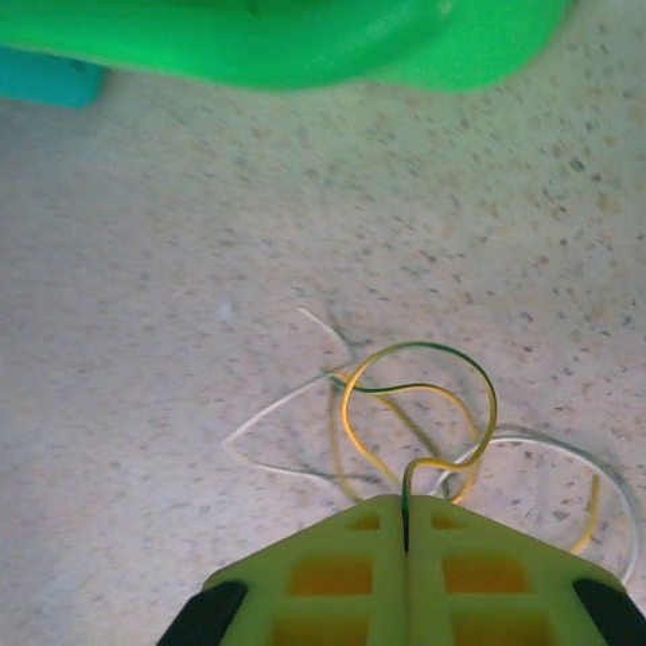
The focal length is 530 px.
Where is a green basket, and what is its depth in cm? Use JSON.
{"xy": [250, 43], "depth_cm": 10.9}
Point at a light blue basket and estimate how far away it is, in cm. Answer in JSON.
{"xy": [4, 73], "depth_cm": 25.3}
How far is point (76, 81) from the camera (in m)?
0.28
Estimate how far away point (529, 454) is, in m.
0.17
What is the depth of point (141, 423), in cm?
27.6
